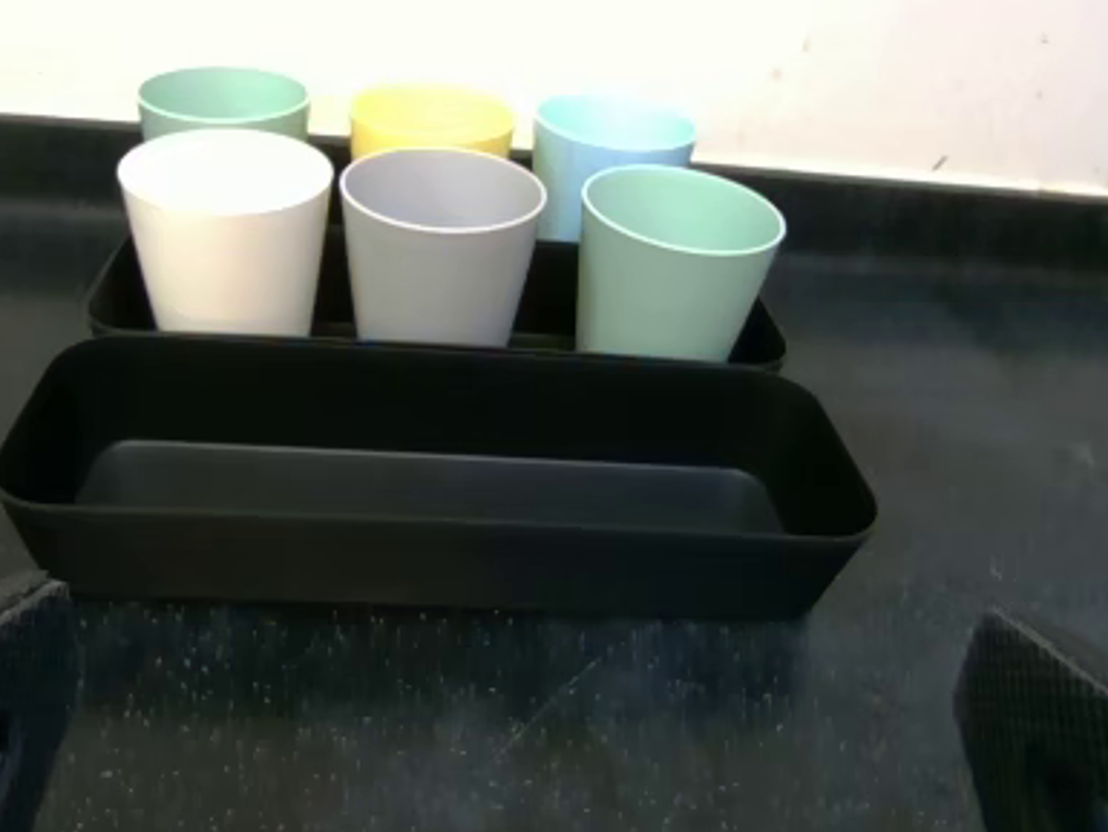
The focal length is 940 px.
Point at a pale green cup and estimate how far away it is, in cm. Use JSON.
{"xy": [677, 254], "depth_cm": 31.5}
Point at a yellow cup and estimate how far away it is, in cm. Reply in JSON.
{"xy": [404, 105], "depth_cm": 42.9}
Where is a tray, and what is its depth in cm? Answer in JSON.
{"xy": [231, 470], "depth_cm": 33.0}
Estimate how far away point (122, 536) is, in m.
0.26
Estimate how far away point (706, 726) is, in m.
0.26
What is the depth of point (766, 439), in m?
0.34
